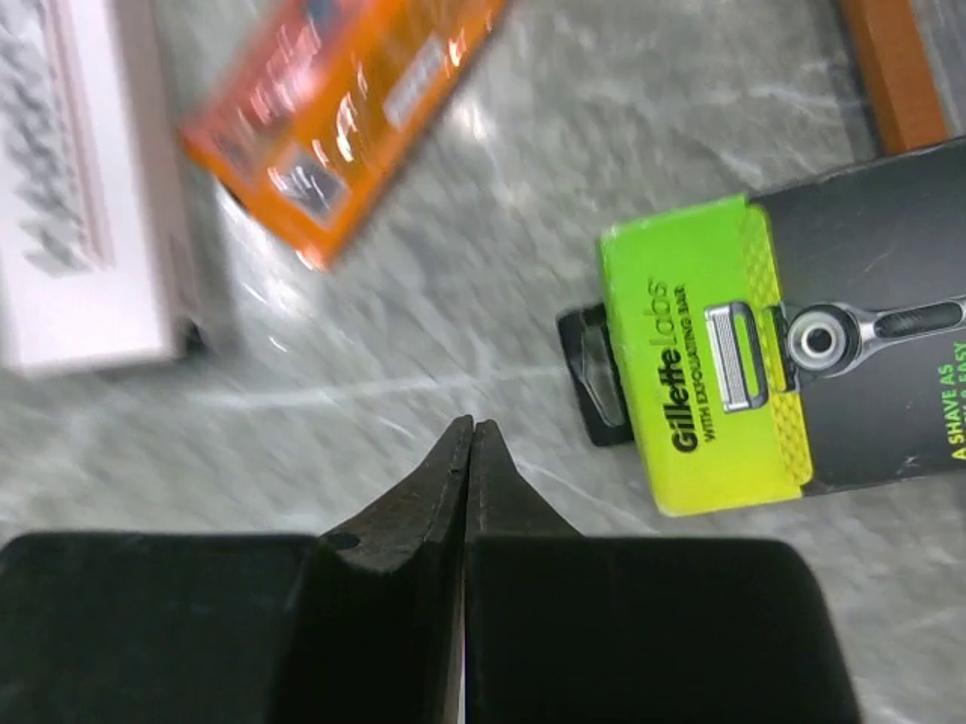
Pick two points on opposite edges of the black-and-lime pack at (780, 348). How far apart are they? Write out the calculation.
Real size ≈ 9.4 cm
Opposite edges: (756, 196), (804, 495)
Size in the image = √((804 - 756)² + (495 - 196)²) = 303 px
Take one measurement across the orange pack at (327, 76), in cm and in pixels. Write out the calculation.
Real size ≈ 6.9 cm
Opposite edges: (262, 32), (415, 137)
Size in the image = √((415 - 262)² + (137 - 32)²) = 186 px
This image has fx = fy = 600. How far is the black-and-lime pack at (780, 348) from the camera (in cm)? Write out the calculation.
Depth = focal length × real size / size in the image = 600 × 9.4 / 303 = 18.6 cm
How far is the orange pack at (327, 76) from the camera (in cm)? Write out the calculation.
Depth = focal length × real size / size in the image = 600 × 6.9 / 186 = 22.3 cm
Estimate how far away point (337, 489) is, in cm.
24.6
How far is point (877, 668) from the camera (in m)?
0.26
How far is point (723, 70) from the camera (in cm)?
23.4
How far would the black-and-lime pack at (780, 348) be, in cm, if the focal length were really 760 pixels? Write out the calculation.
Depth = focal length × real size / size in the image = 760 × 9.4 / 303 = 23.6 cm
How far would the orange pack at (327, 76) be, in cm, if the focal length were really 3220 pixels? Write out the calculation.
Depth = focal length × real size / size in the image = 3220 × 6.9 / 186 = 119.5 cm
